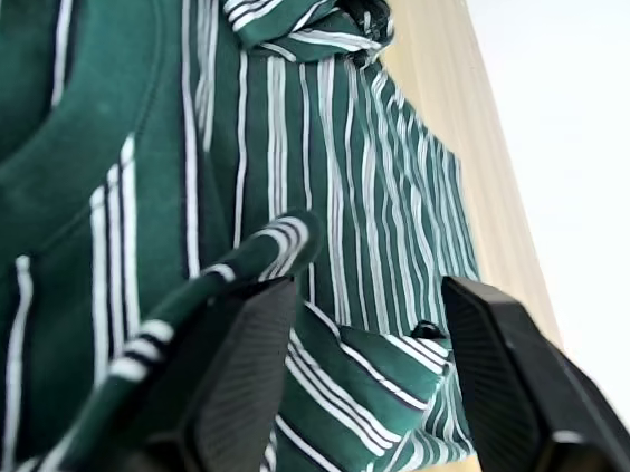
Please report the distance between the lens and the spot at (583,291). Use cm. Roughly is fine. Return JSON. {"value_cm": 57}
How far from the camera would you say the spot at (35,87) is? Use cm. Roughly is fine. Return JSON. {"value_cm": 12}
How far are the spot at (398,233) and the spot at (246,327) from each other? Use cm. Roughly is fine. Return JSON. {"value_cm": 22}
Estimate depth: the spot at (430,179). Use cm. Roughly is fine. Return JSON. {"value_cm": 36}
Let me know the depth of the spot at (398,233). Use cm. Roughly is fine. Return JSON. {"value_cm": 27}
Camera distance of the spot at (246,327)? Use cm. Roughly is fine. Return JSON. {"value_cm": 7}
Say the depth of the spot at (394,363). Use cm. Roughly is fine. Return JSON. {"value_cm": 13}
